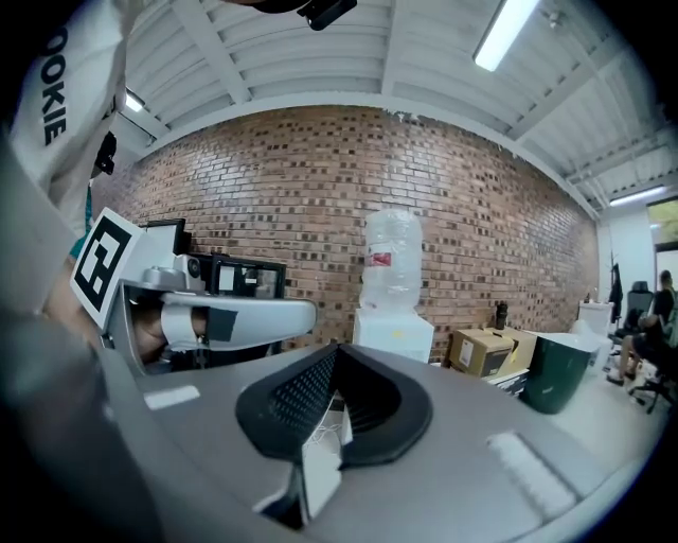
### What's the camera's distance to point 446,220?
97.0 cm.

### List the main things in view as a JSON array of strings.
["black gripper fingers", "brick wall", "water dispenser with large clear bottle", "cardboard boxes", "dark green bin", "black and white fiducial marker", "ceiling lights", "person", "office chair"]

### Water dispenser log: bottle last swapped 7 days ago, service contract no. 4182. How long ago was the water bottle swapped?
7 days ago

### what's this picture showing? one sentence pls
A fisheye view from a gripper with black fingers, looking across a room with a brick wall, a water dispenser, cardboard boxes and a dark green bin.

### what's the gap in depth from point 415,242 to point 239,163
42.8 cm.

### Where along the depth axis is the dispenser at 394,332, counting from the camera?
55.2 cm.

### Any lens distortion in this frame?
Yes, strong fisheye distortion with dark corners

